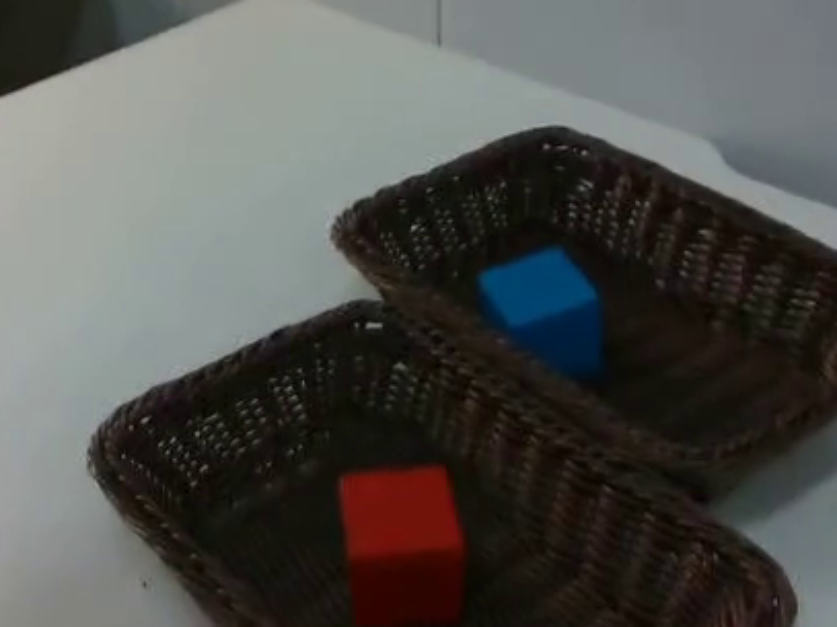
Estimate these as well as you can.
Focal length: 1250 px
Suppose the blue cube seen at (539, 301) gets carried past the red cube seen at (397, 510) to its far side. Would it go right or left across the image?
Left

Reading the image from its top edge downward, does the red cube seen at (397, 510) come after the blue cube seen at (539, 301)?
Yes

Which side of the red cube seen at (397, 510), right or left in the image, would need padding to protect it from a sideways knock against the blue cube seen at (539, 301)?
Right

